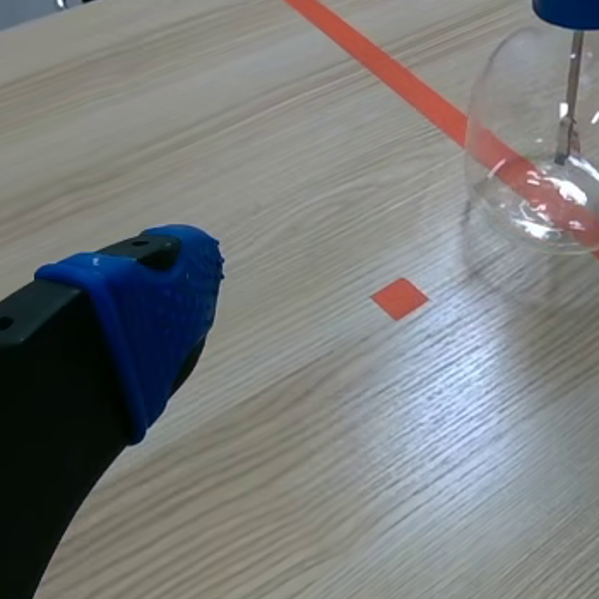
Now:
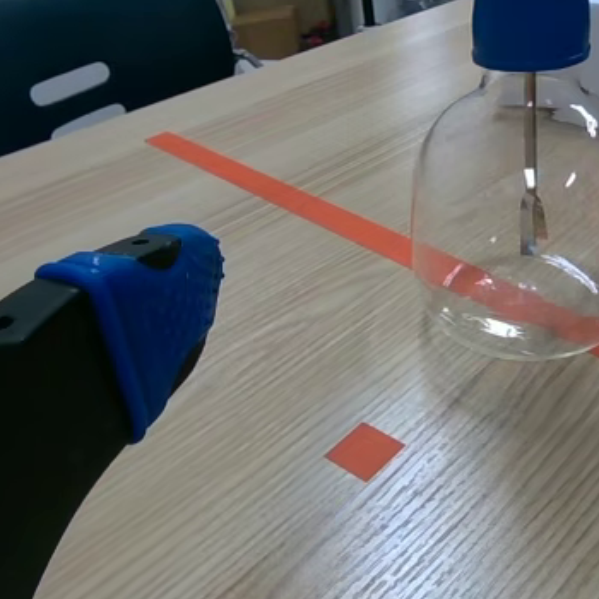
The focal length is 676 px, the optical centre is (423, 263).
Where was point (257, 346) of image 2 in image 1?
[335, 201]
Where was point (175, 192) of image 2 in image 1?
[287, 44]
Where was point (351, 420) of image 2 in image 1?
[395, 273]
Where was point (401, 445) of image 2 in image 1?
[426, 299]
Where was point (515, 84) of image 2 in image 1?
[562, 33]
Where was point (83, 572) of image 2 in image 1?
hidden
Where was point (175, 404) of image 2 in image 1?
[269, 237]
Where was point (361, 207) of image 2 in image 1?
[442, 85]
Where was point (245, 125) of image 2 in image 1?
out of view
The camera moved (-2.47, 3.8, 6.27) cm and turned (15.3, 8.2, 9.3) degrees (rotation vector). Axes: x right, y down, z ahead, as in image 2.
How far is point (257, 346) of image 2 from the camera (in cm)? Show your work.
In image 1: (335, 201)
Lens distortion: small
Without the rotation = (335, 201) rotated by (-15.3, -8.2, -9.3) degrees = (238, 407)
Parallax in y = 407 - 346 = 61 px
Pixels from centre = 407 - 263 = 144 px
Depth = (focal length * move down - pixels from centre * move ahead) / parallax = (676 * 3.8 - 144 * 6.27) / 61 = (2568.8 - 902.88) / 61 = 1665.92 / 61 = 27.3 cm
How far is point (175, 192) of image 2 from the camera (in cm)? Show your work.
In image 1: (287, 44)
Lens distortion: small
Without the rotation = (287, 44) rotated by (-15.3, -8.2, -9.3) degrees = (172, 258)
Parallax in y = 258 - 192 = 66 px
Pixels from centre = 258 - 263 = -5 px
Depth = (focal length * move down - pixels from centre * move ahead) / parallax = (676 * 3.8 - (-5) * 6.27) / 66 = (2568.8 - (-31.35)) / 66 = 2600.15 / 66 = 39.4 cm
